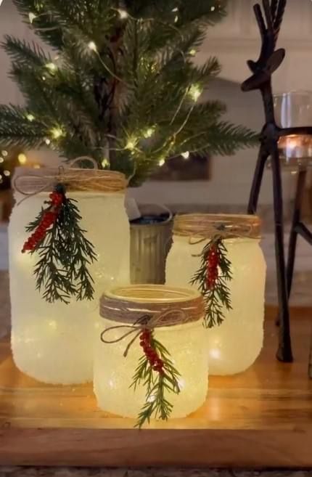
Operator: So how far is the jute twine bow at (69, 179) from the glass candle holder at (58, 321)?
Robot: approx 12.0cm
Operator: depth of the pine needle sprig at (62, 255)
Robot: I'd estimate 75.2cm.
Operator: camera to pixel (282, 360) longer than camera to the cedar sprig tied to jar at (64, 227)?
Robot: Yes
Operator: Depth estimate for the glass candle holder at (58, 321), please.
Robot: The camera is 80.3cm from the glass candle holder at (58, 321).
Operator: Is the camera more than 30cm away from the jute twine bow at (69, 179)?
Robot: Yes
